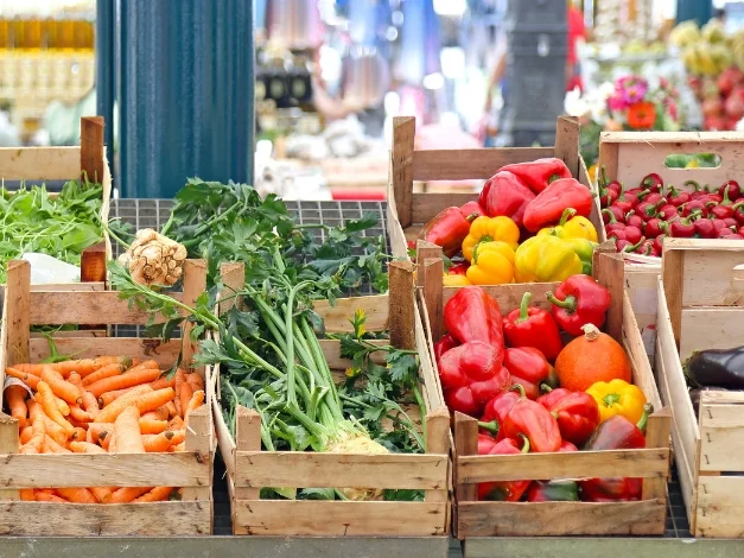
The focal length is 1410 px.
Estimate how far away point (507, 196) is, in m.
3.428
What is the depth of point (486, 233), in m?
3.348
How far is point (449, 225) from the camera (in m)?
3.439
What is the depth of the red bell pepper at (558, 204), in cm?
335.0
